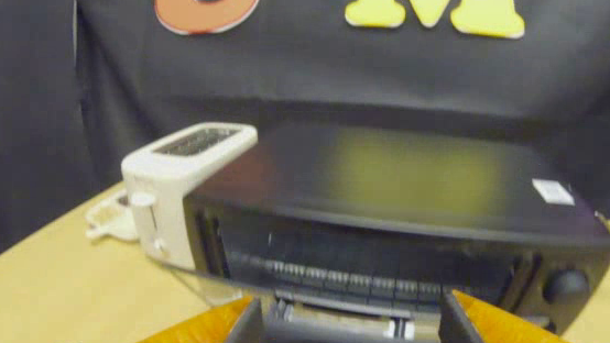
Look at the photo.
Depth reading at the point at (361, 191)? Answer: The point at (361, 191) sits about 27.4cm away.
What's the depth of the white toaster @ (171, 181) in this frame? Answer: Depth: 37.8cm.
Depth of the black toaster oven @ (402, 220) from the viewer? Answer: I'd say 23.0cm.
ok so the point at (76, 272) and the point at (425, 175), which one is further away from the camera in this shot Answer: My answer is the point at (76, 272).
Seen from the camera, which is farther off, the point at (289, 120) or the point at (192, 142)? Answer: the point at (289, 120)
